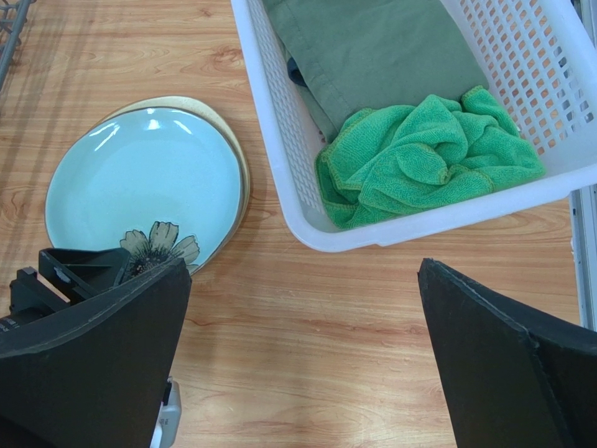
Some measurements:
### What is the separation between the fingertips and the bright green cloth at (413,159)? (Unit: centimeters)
approx. 19.9 centimeters

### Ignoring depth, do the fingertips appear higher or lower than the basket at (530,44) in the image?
lower

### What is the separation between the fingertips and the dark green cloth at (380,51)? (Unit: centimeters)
approx. 31.5 centimeters

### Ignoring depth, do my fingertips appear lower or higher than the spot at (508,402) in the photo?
higher

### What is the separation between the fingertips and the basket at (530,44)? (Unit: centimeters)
approx. 33.7 centimeters

